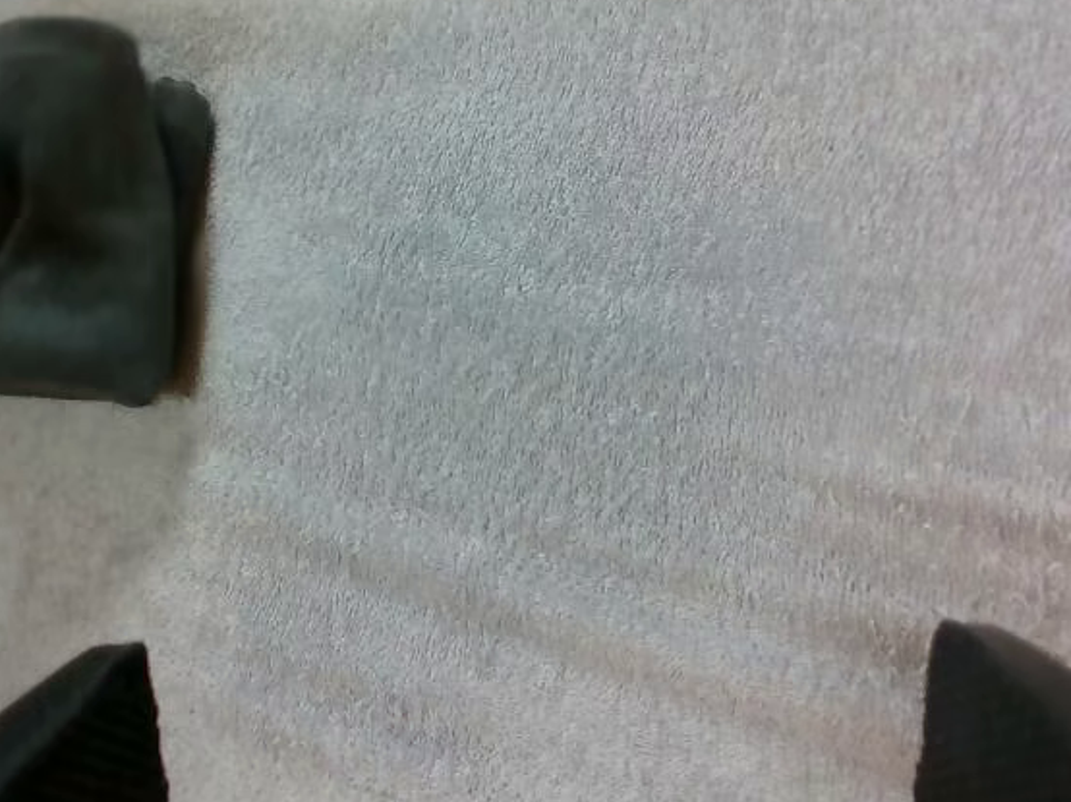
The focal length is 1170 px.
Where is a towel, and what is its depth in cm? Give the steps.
Position in the image: (55, 242)
Endpoints: (16, 393), (29, 20)
Size in pixels = sqrt((29 - 16)^2 + (393 - 20)^2) = 373 px
True size ≈ 15.7 cm
Depth = focal length * true size / size in pixels = 1170 * 15.7 / 373 = 49.2 cm
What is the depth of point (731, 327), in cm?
38.5
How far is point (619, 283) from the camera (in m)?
0.41
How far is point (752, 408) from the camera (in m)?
0.38
